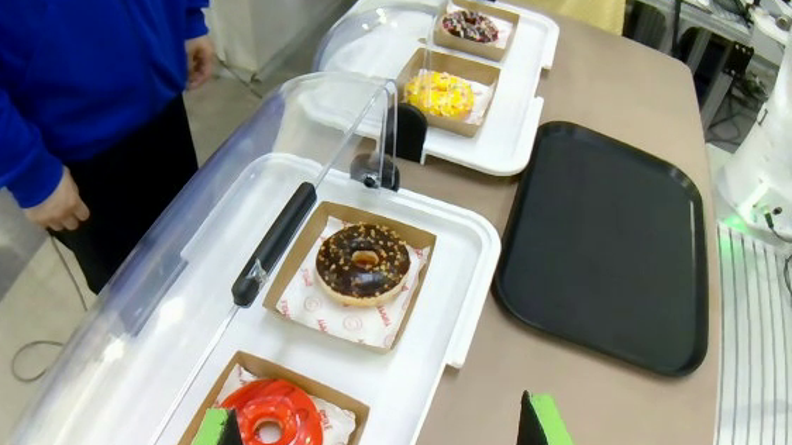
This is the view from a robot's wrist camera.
Should a planner that only sees the right half of the picture be able to grasp the red donut at pixel 267,400?
no
To keep the red donut at pixel 267,400 in view, which half of the photo should you cover, the right or left?
right
Which would use up less space in a suitcase: the chocolate donut at pixel 364,259 or the black tray at pixel 602,269?
the chocolate donut
